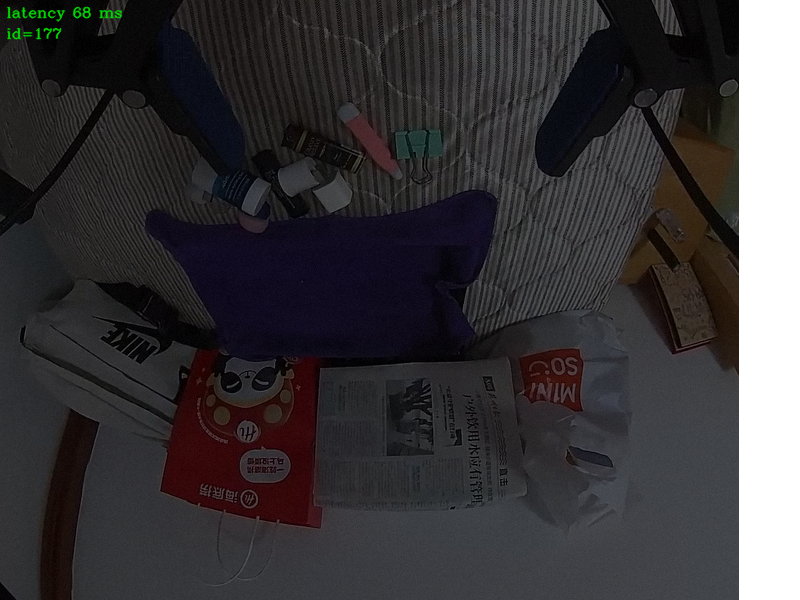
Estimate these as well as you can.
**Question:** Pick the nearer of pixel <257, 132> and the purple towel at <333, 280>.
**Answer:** pixel <257, 132>

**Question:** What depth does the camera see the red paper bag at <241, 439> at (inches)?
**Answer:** 17.4 inches

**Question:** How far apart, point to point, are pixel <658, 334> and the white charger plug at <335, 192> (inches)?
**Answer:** 29.1 inches

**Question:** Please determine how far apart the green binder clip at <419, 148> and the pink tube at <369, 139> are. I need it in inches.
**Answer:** 1.8 inches

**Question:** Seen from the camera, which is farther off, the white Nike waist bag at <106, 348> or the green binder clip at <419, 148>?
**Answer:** the white Nike waist bag

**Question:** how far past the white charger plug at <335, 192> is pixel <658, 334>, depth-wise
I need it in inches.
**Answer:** 10.2 inches

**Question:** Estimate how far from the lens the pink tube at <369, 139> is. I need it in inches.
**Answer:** 11.1 inches

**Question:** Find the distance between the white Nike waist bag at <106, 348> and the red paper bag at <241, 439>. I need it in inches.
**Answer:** 10.2 inches

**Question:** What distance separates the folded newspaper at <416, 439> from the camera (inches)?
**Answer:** 16.6 inches

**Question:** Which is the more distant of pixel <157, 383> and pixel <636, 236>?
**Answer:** pixel <157, 383>

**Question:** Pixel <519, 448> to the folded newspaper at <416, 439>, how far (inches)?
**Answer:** 5.2 inches

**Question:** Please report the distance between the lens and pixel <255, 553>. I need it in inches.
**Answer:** 16.0 inches

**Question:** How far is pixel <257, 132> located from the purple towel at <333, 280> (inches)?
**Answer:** 7.9 inches

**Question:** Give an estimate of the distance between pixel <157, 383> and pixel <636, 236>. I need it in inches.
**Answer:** 28.8 inches

